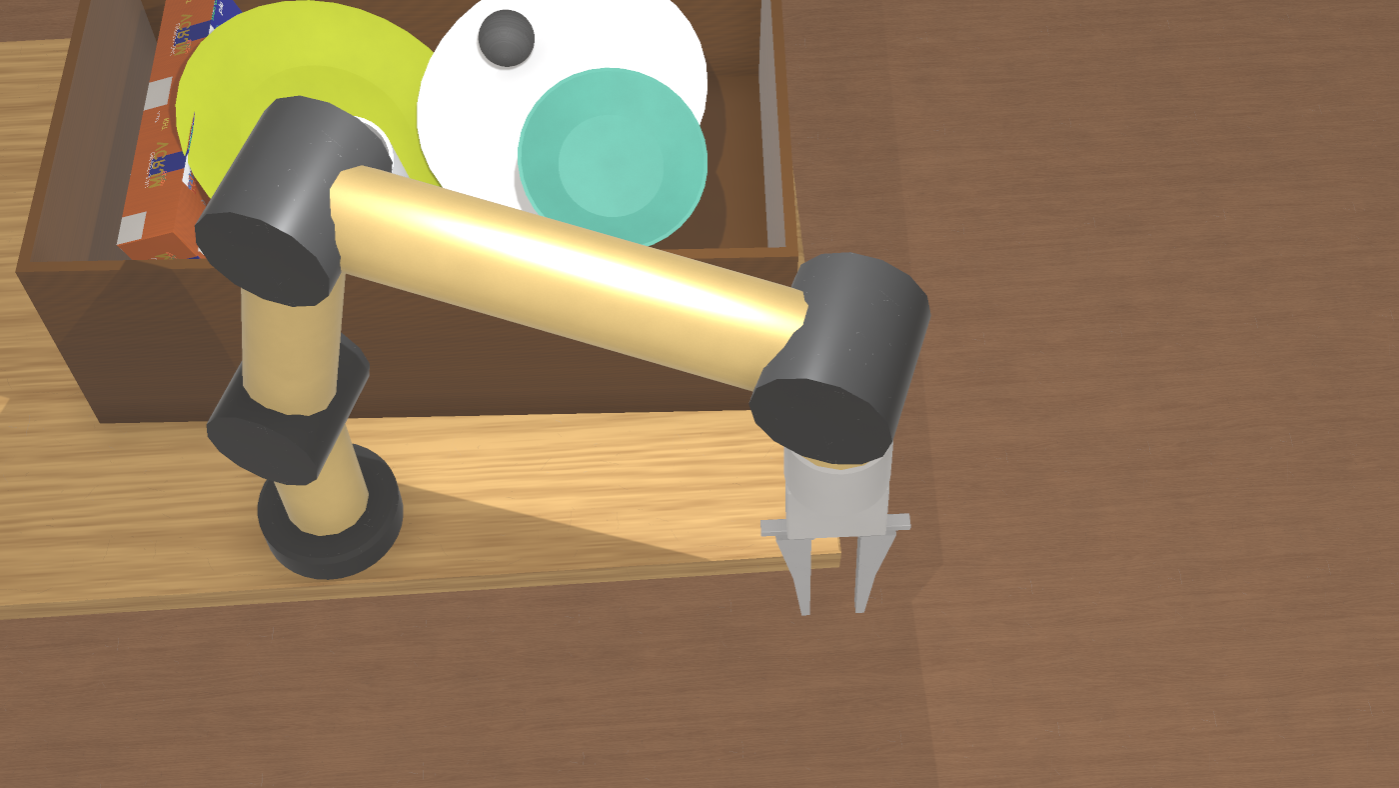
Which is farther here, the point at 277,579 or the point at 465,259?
the point at 277,579

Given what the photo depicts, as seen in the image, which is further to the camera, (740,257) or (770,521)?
(740,257)

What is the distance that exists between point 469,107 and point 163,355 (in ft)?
1.112

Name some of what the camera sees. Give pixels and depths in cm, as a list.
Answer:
- ball (506, 38): 149.2 cm

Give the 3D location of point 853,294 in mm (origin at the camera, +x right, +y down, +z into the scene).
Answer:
(92, -59, 1030)

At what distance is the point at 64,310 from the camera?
4.492 ft

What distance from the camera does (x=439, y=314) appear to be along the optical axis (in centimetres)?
138.5

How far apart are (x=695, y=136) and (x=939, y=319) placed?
132.3cm

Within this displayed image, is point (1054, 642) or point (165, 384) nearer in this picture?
point (165, 384)

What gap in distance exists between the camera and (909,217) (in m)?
2.814

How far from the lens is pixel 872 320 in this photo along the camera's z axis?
102.2 centimetres

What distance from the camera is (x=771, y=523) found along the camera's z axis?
120.7 centimetres

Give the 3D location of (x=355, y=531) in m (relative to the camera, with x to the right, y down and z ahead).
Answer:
(-0.281, 0.112, 1.413)

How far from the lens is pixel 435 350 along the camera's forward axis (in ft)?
4.684

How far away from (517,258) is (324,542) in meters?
0.468

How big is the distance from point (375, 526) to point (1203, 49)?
2086 millimetres

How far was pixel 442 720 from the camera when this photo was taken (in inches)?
92.46

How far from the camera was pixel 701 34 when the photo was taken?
1.675m
